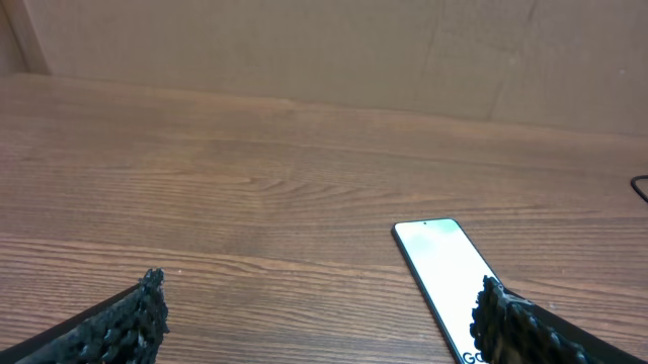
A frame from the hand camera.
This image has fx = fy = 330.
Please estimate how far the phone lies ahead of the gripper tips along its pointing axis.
about 171 millimeters
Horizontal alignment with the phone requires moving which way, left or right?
right
